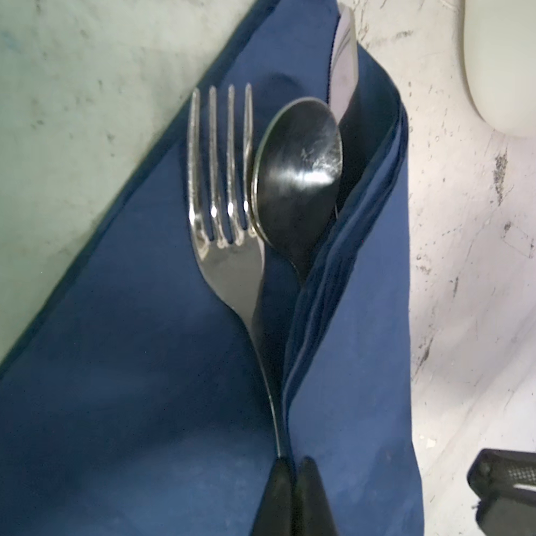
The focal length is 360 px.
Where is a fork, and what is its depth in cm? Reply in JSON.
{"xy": [228, 258], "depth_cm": 11.0}
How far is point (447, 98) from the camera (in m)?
0.17
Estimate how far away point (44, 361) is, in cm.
8.6
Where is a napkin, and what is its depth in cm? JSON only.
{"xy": [88, 489], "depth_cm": 9.6}
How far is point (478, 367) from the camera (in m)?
0.23
